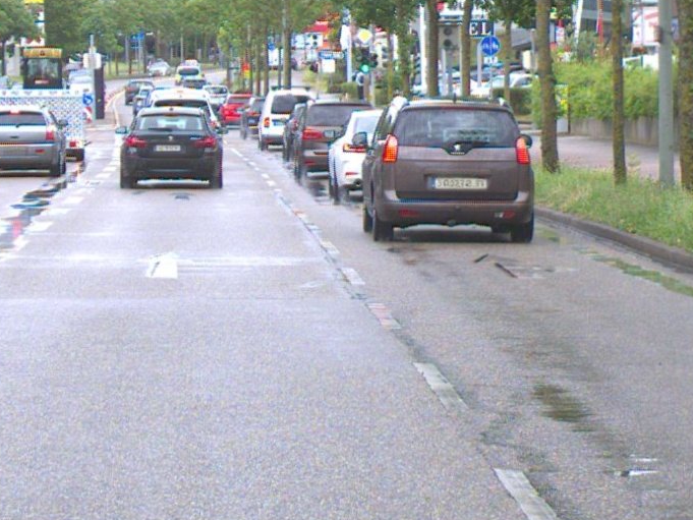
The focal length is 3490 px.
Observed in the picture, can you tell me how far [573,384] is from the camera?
19352mm

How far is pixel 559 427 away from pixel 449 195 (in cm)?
2141

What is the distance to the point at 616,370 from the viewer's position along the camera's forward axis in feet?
65.3

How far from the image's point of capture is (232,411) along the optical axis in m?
17.2

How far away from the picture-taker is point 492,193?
38.2m

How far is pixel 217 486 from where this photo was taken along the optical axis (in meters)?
13.9

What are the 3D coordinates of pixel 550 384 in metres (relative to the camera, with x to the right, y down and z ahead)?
(1.12, 0.68, 19.33)

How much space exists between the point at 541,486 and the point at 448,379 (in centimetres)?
502

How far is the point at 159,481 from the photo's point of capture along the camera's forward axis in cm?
1414

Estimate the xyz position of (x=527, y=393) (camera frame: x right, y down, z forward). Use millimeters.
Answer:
(966, 707, 18655)

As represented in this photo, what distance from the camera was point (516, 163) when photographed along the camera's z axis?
38121mm

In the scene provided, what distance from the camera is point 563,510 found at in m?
13.3

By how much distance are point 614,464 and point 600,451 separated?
0.54 meters

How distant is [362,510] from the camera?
43.4ft

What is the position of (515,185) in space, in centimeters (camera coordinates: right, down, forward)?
(184, -81, 3802)
